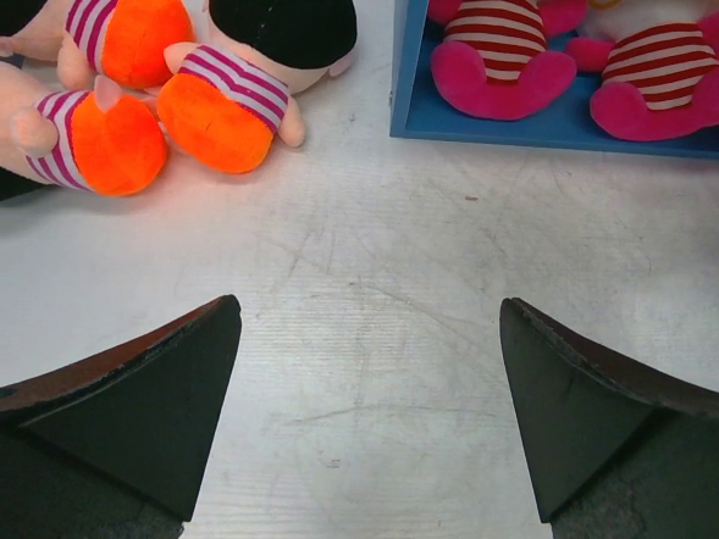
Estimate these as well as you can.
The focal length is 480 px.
Operator: Starting at the middle of the photo, does the path to the doll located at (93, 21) head towards or away from the left border?
A: towards
B: away from
Robot: A
Operator: If the image's left-right axis were kept as is, which side of the plush toy located at (661, 26) would the doll be on: left or right?
A: left
B: right
Robot: A
Operator: Would a robot be mistaken if it reported that the peach-headed toy located at (95, 142) appears left of the plush toy located at (661, 26) in the camera image?
A: yes
B: no
Robot: B
Operator: Reading the photo left to right like a line of English text, do you come to the peach-headed toy located at (95, 142) before or after the photo's centre?
A: before
B: after
Robot: A
Operator: Sliding a ruler held flat across the picture from its bottom edge upward, which of the plush toy located at (661, 26) or the peach-headed toy located at (95, 142) does the ruler reach first?
A: the plush toy
B: the peach-headed toy
Robot: B
